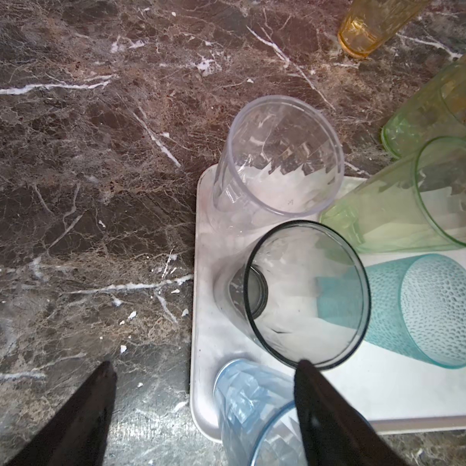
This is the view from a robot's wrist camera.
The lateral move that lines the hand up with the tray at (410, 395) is 24 centimeters right.
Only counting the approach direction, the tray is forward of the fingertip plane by 12 centimeters.
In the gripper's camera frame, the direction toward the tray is down.
